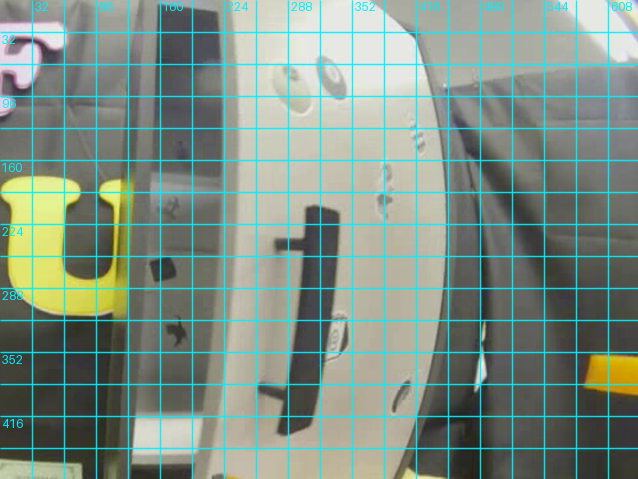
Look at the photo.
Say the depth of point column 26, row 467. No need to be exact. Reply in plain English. It's about 19 inches away.
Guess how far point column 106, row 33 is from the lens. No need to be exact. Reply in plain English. Depth: 32 inches.
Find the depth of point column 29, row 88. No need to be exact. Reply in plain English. 28 inches from the camera.
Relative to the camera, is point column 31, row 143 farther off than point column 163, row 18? yep
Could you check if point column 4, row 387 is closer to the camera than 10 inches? nope
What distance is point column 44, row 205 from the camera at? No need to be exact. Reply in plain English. 27 inches or so.
